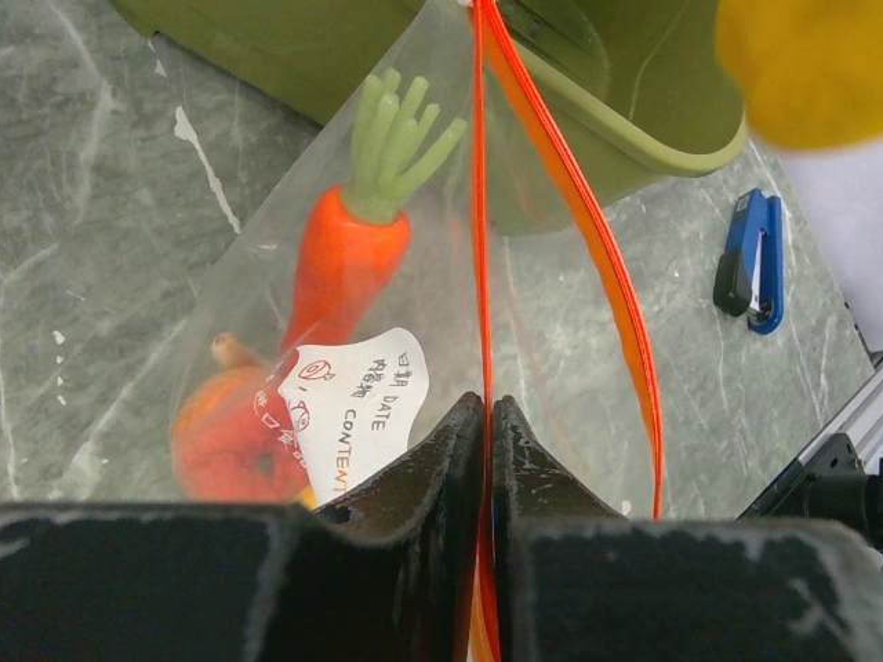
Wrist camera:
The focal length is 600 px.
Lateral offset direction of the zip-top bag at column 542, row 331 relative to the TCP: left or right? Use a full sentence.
The lateral correction needed for the zip-top bag at column 542, row 331 is to the right.
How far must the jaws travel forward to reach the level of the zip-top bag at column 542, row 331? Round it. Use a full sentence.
For the fingertips to be even with the zip-top bag at column 542, row 331, the arm must advance 20 cm.
